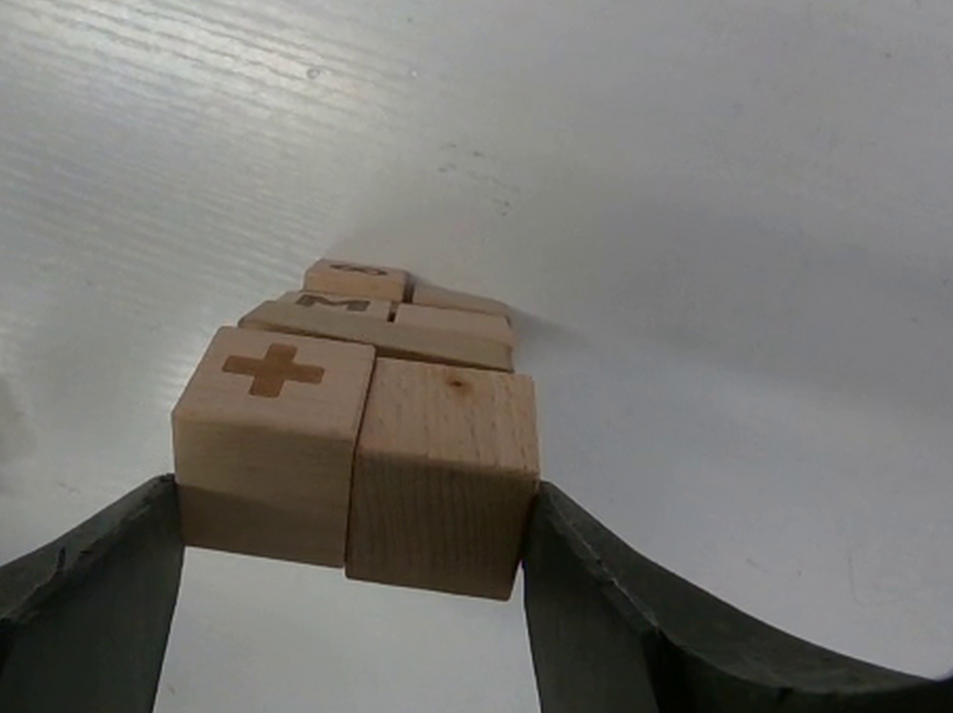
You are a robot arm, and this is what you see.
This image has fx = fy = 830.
The span of the block at (268, 413) from edge to edge is 2.9 centimetres.
Looking through the camera, the tan wood cube at (329, 276) is about 24.5 centimetres away.
Seen from the camera, the cross at (268, 371) lies at a depth of 14.3 centimetres.
